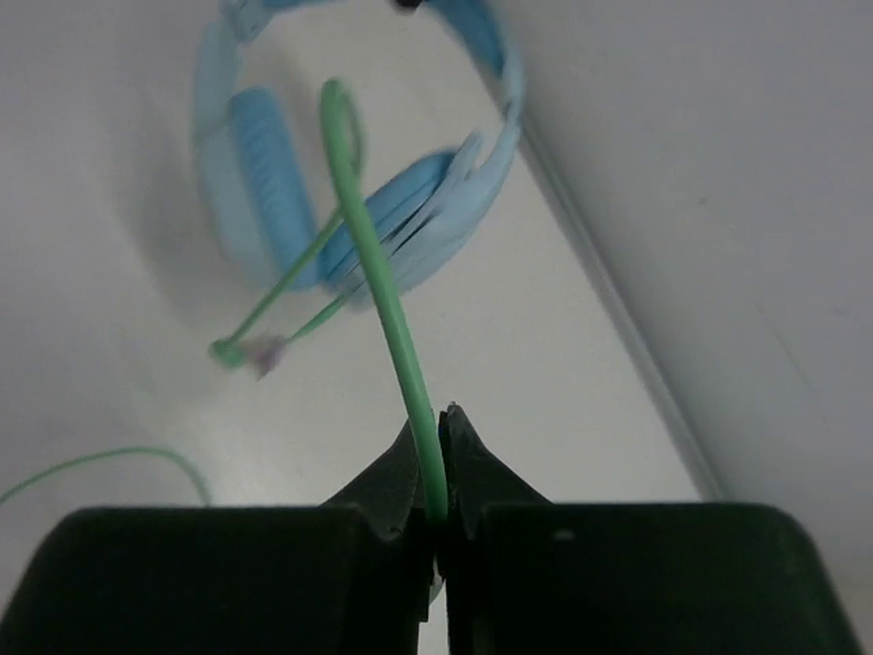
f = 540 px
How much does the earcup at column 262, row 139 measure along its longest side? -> 90 mm
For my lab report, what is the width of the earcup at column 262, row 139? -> 28 mm
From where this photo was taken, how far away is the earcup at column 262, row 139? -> 274 mm
